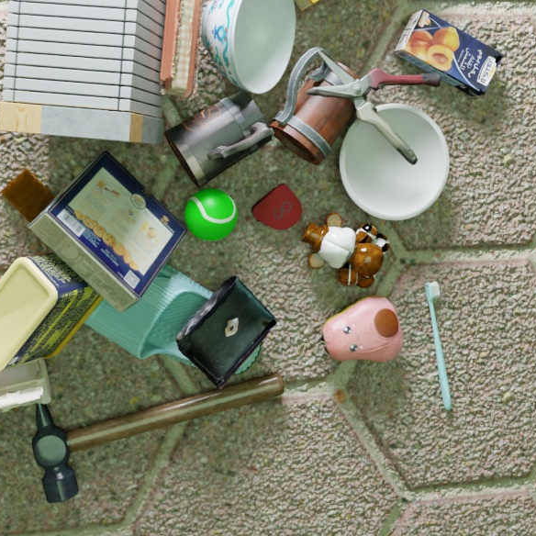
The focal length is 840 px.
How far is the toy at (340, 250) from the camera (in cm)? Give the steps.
Opposite edges: (303, 232), (383, 264)
Physical size: about 11.0 cm
Size in the image = sqrt((383 - 303)^2 + (264 - 232)^2) = 86 px
Distance from the camera = focal length * physical size / size in the image = 840 * 11.0 / 86 = 107.4 cm
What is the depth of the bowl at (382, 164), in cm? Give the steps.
Opposite edges: (393, 103), (393, 220)
Physical size: about 15.3 cm
Size in the image = 220 - 103 = 117 px
Distance from the camera = focal length * physical size / size in the image = 840 * 15.3 / 117 = 109.8 cm
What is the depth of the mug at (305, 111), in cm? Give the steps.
Opposite edges: (342, 64), (285, 147)
Physical size: about 12.4 cm
Size in the image = sqrt((342 - 285)^2 + (147 - 64)^2) = 101 px
Distance from the camera = focal length * physical size / size in the image = 840 * 12.4 / 101 = 103.1 cm
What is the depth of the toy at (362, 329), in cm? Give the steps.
Opposite edges: (321, 330), (402, 330)
Physical size: about 10.6 cm
Size in the image = 402 - 321 = 81 px
Distance from the camera = focal length * physical size / size in the image = 840 * 10.6 / 81 = 109.9 cm
